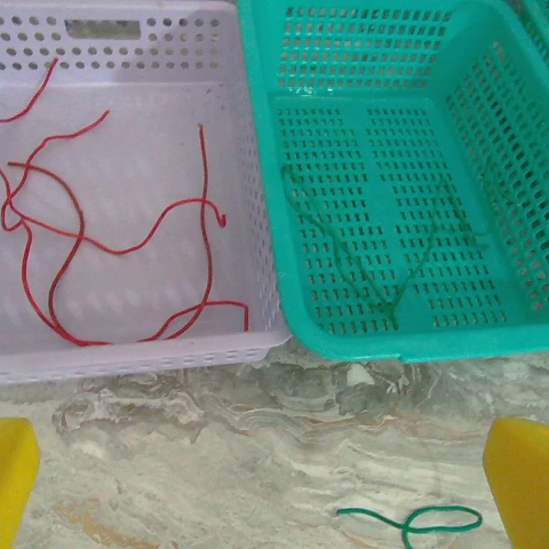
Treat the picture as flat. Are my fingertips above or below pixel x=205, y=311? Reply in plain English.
The fingertips appear below pixel x=205, y=311 in the picture.

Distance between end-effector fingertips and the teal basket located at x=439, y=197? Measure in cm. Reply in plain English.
The fingertips are 40.3 cm from the teal basket located at x=439, y=197.

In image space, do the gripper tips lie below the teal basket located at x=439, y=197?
Yes.

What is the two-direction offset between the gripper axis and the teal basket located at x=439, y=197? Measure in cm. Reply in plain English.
In the gripper's own frame, pointing the fingers straight at the teal basket located at x=439, y=197 calls for a shift of 17.6 cm right and 4.8 cm down.

